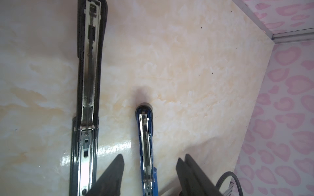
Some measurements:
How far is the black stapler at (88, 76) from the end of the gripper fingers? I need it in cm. It measures 10.7cm.
